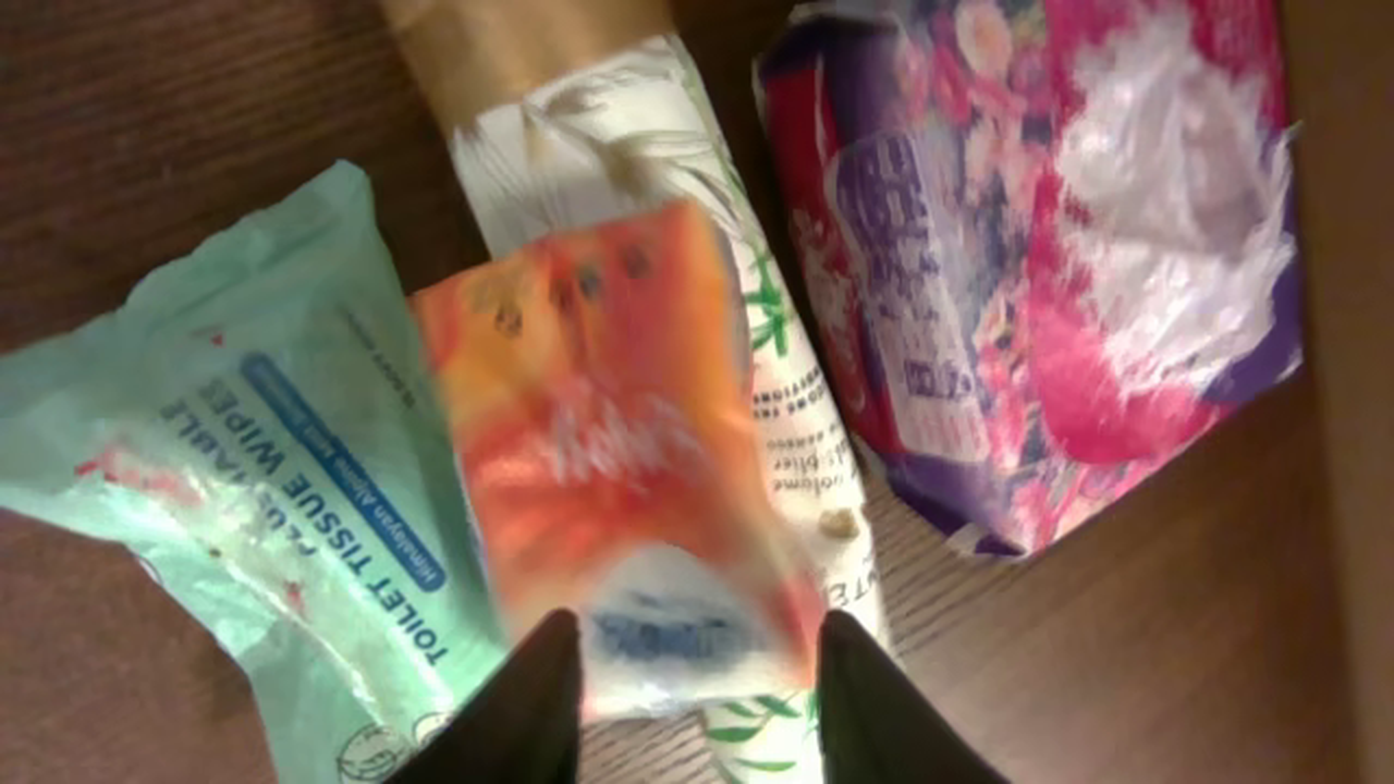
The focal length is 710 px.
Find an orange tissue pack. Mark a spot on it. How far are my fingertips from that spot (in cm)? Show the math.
Where the fingertips would meet: pixel (689, 649), depth ≈ 9.5 cm
Orange tissue pack: pixel (582, 334), depth ≈ 10.1 cm
Ahead = object depth − fingertip depth = 10.1 − 9.5 = 0.6 cm
Right of the fingertips ≈ -1.5 cm
Down from the fingertips ≈ -4.3 cm
Distance = √(ahead² + right² + down²) = √(0.6² + (-1.5)² + (-4.3)²) = 4.6 cm
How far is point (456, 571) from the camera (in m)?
0.124
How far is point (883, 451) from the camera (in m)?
0.183
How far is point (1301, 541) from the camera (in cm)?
30.6
